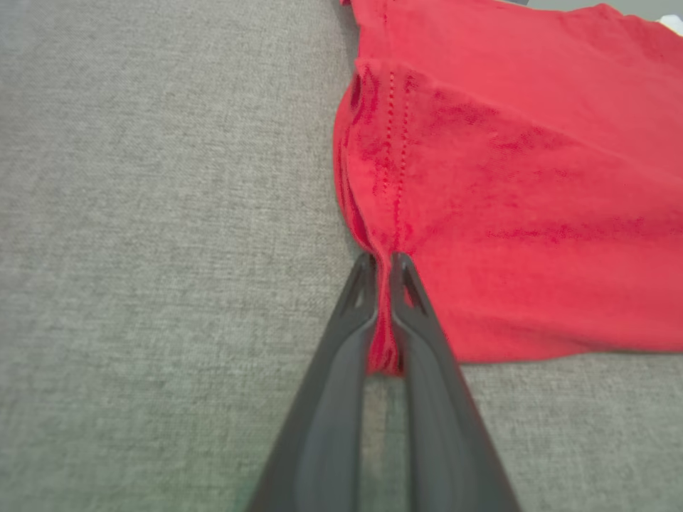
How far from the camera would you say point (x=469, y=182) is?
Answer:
It's about 116 millimeters away.
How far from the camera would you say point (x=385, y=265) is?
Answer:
It's about 97 millimeters away.
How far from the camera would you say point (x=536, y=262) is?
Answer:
It's about 108 millimeters away.
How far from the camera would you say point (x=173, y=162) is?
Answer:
It's about 116 millimeters away.
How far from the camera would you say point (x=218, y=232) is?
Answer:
It's about 105 millimeters away.
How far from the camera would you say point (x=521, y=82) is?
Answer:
It's about 164 millimeters away.
